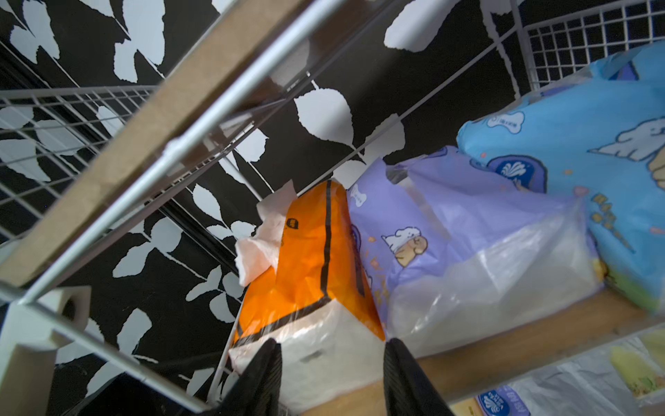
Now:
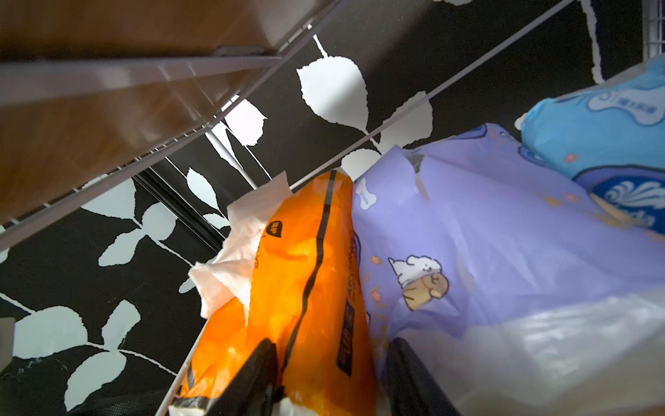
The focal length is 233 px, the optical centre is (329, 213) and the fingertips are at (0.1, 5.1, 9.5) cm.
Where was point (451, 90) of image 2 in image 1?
[416, 112]
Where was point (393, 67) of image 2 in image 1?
[372, 97]
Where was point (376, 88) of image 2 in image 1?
[359, 112]
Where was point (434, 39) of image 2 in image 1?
[401, 76]
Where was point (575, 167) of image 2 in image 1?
[486, 160]
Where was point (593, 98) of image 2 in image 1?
[489, 120]
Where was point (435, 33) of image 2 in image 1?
[401, 72]
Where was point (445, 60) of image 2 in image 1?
[410, 91]
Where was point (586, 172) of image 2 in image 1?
[491, 161]
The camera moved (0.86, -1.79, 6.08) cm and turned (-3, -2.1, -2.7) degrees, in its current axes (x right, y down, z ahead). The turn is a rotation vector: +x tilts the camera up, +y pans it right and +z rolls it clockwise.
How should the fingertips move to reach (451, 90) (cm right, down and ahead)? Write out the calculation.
Same point in image 1: (416, 112)
Lens distortion: small
Without the rotation = (416, 112) rotated by (3, 2.1, 2.7) degrees = (433, 100)
Parallax in x = 433 - 451 = -18 px
Pixels from centre = 433 - 329 = 104 px
Depth = (focal length · move right - pixels from centre · move ahead) / parallax = (233 · 0.86 - 104 · 6.08) / (-18) = (200.38 - 632.32) / (-18) = -431.94 / (-18) = 24.0 cm
Right of the camera ≈ 12.7 cm
Down from the camera ≈ -11.8 cm
From the fingertips = (right, down, depth) - fingertips = (12.7, -11.8, 24.0) - (0.1, 5.1, 9.5) = (12.6, -16.9, 14.5) cm
Between the fingers? no
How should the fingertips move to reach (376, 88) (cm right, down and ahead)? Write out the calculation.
Same point in image 1: (359, 112)
Lens distortion: small
Without the rotation = (359, 112) rotated by (3, 2.1, 2.7) degrees = (374, 98)
Parallax in y = 98 - 88 = 10 px
Pixels from centre = 98 - 213 = -115 px
Depth = (focal length · move down - pixels from centre · move ahead) / parallax = (233 · (-1.79) - (-115) · 6.08) / 10 = (-417.07 - (-699.2)) / 10 = 282.13 / 10 = 28.2 cm
Right of the camera ≈ 5.7 cm
Down from the camera ≈ -14.2 cm
From the fingertips = (right, down, depth) - fingertips = (5.7, -14.2, 28.2) - (0.1, 5.1, 9.5) = (5.6, -19.3, 18.7) cm
Between the fingers? no
